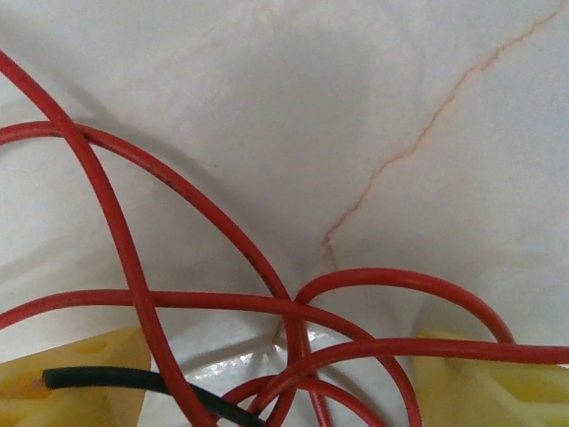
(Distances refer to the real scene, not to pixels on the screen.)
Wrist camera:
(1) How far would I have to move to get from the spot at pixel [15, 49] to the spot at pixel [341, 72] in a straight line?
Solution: ~67 millimetres
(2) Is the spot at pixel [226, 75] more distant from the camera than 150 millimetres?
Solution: no
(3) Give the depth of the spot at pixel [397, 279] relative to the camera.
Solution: ~78 millimetres
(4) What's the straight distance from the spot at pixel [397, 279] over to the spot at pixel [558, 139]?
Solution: ~45 millimetres
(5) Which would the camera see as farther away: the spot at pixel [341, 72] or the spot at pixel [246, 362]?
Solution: the spot at pixel [246, 362]
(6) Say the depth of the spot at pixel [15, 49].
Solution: ~77 millimetres
